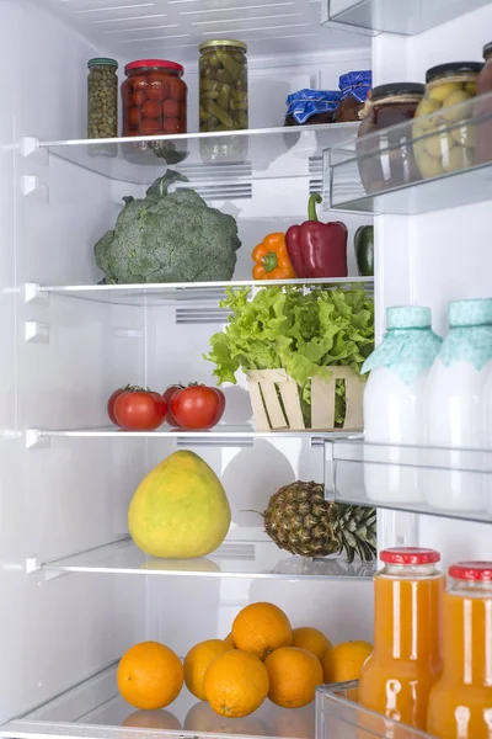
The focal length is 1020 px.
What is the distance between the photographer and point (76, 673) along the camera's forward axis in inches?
89.9

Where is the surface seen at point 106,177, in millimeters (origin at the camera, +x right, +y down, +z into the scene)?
(-343, -470, 2510)

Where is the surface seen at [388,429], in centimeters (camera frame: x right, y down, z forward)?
(19, 8, 136)

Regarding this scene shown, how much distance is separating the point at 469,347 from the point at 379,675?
0.45 m

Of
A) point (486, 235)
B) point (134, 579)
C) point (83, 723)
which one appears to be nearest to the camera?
point (486, 235)

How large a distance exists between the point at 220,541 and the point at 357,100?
38.7 inches

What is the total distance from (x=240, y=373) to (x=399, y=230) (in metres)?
1.00

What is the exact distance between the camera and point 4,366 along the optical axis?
6.59 ft

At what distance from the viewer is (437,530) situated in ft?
5.07

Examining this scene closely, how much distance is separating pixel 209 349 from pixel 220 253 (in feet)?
1.29

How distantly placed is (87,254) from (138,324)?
263mm

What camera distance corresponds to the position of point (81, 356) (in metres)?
2.34

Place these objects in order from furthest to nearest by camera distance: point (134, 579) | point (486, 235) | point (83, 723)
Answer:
point (134, 579), point (83, 723), point (486, 235)

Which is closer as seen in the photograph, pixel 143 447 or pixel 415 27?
pixel 415 27

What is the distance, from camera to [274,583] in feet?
8.15

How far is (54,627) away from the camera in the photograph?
2191 mm

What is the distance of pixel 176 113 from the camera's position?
2.22 meters

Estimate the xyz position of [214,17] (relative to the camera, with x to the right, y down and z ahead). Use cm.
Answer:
(-7, -76, 221)

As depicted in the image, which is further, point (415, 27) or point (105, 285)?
point (105, 285)

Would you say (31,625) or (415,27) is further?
(31,625)

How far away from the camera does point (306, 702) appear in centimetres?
202

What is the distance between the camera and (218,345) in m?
2.12

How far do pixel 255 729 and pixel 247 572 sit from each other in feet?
1.01
